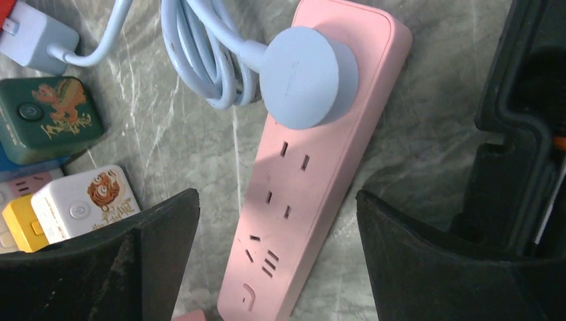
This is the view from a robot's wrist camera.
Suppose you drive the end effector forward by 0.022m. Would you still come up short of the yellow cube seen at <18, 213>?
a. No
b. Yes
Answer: b
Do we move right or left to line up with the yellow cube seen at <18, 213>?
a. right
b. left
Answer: b
